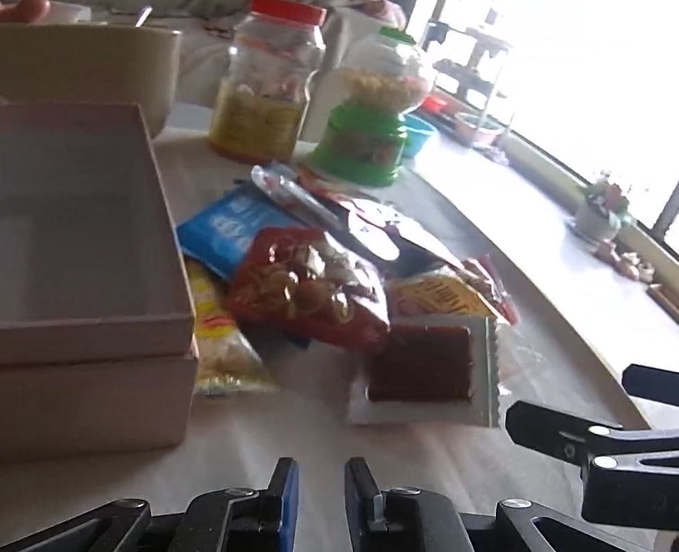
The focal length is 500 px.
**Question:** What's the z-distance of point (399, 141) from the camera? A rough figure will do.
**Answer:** Looks like 19 inches.

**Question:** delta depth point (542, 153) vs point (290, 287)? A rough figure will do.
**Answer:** About 111 inches further away.

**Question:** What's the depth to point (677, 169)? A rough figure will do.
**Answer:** Around 91 inches.

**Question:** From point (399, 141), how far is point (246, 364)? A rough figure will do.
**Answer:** Estimated: 13 inches.

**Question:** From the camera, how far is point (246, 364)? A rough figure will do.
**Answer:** 8 inches.

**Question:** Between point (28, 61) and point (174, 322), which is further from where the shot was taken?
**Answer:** Probably point (28, 61).

